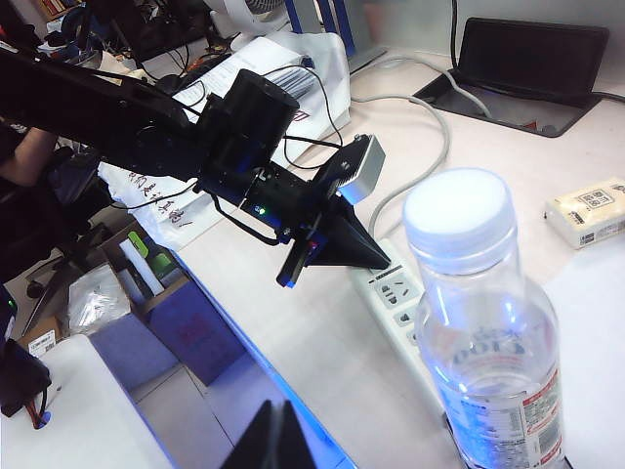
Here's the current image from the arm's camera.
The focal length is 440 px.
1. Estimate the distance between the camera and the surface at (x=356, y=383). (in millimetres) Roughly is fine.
413 mm
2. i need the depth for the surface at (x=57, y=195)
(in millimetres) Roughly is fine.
1598 mm
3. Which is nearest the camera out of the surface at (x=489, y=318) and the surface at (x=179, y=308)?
the surface at (x=489, y=318)
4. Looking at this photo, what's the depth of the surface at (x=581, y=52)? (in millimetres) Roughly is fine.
601 mm
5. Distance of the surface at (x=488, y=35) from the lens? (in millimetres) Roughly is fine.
699 mm
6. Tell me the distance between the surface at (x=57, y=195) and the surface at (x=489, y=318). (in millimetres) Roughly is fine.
1745 mm
